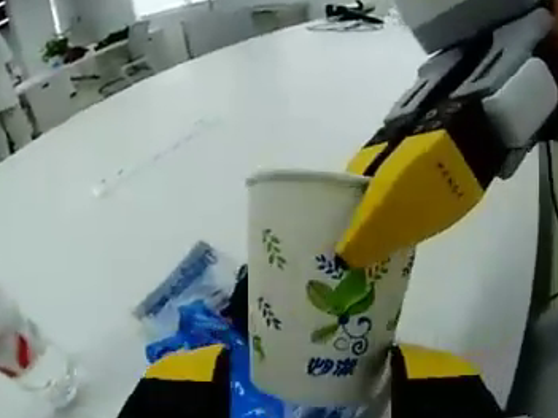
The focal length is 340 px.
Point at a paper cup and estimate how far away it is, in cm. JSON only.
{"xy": [321, 315], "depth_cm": 10.6}
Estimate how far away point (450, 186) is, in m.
0.096
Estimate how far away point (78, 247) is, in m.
0.370
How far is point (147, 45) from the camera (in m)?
2.821
